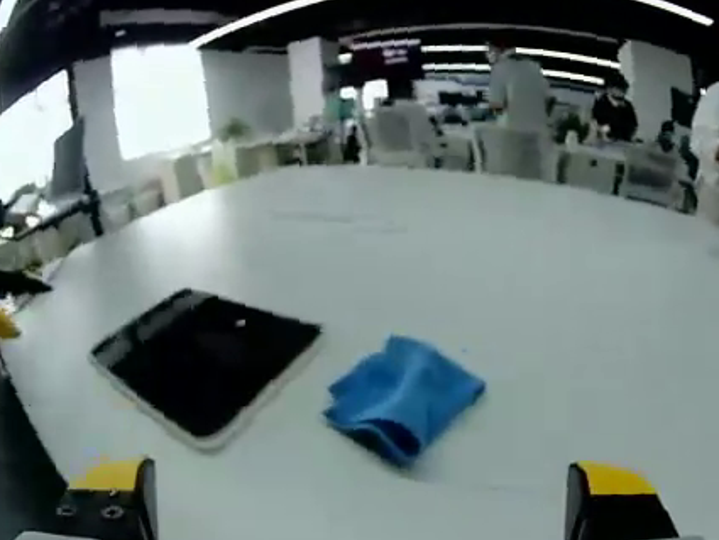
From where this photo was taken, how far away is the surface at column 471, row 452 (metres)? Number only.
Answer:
0.192
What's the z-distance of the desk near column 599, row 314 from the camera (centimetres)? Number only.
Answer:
30.1
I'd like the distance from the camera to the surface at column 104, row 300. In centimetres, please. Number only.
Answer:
47.2
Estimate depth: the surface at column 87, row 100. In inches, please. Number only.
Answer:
131.1
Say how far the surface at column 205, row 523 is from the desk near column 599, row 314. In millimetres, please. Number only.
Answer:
381
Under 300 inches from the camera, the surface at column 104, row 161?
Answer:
Yep
